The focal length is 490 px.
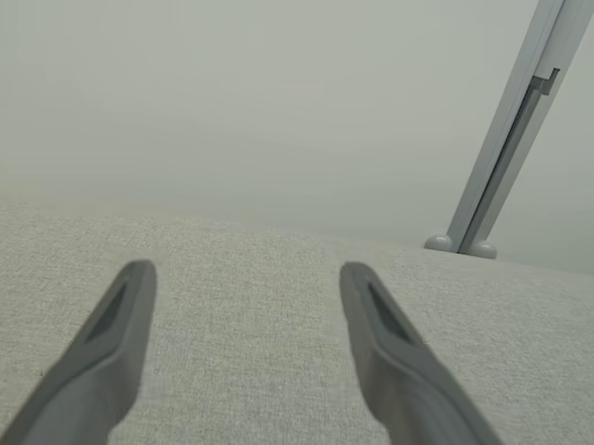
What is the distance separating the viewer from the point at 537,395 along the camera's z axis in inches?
11.32

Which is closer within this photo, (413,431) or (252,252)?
(413,431)

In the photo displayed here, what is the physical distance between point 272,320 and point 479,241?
1.807 ft

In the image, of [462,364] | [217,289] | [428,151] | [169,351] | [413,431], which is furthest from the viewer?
[428,151]

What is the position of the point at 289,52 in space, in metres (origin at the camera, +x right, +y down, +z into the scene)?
(-0.011, -0.217, 0.629)

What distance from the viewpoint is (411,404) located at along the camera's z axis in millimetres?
71

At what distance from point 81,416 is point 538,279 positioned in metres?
0.44

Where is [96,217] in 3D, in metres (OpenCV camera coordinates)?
(-0.172, -0.005, 0.401)

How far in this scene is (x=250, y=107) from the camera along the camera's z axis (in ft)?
2.17

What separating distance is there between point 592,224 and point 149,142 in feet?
2.19

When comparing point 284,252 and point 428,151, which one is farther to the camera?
point 428,151

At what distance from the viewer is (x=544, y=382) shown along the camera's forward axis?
299 millimetres

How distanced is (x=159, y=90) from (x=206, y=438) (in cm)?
53.2

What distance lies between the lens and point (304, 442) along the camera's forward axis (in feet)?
0.76

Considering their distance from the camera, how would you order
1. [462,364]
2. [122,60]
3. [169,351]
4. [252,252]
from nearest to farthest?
[169,351]
[462,364]
[252,252]
[122,60]

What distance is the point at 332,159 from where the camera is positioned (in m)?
0.70

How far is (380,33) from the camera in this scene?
61.9 cm

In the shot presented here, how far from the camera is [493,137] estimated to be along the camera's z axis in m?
0.69

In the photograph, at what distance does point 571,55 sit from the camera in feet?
2.09

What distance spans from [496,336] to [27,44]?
2.130 feet

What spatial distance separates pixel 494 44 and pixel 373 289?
0.62 meters

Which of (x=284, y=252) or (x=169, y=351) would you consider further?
(x=284, y=252)

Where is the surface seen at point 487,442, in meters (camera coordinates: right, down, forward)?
(0.025, 0.030, 0.065)
